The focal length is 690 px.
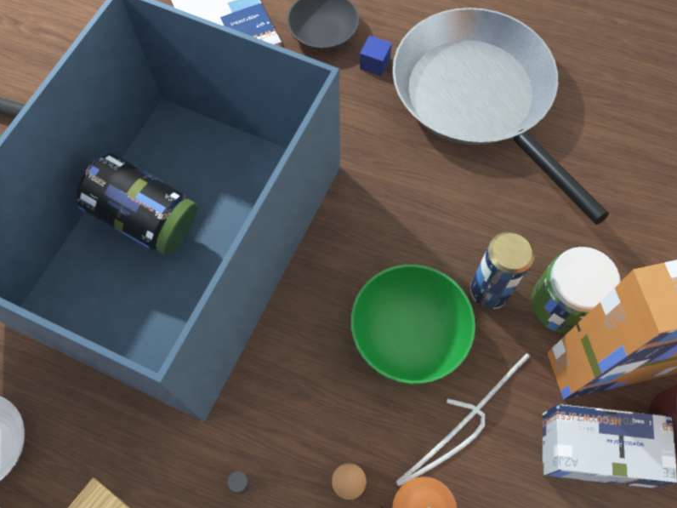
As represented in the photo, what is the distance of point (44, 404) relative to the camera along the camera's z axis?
857 mm

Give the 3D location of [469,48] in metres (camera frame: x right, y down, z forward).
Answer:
(0.204, -0.320, 1.067)

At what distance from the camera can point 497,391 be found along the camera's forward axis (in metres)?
0.859

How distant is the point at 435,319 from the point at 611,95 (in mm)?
455

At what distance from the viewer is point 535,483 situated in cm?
81.5

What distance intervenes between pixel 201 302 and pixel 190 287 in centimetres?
24.6

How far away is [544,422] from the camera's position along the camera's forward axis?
2.731 ft

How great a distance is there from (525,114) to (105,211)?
610mm

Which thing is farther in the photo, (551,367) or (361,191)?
(361,191)

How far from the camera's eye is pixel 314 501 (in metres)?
0.809

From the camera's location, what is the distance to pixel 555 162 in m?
0.924

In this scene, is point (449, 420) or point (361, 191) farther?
point (361, 191)

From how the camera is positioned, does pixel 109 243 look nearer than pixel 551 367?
No

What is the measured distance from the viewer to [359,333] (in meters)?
0.859

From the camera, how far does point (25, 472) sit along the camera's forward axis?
825mm

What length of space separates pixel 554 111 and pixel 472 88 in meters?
0.127

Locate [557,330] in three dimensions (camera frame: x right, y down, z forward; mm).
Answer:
(280, 98, 878)

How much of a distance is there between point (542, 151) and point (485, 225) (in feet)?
0.410

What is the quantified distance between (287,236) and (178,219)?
136 mm

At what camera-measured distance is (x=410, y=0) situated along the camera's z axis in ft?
3.644

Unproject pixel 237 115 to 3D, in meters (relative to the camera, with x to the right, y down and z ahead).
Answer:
(-0.144, -0.197, 0.975)
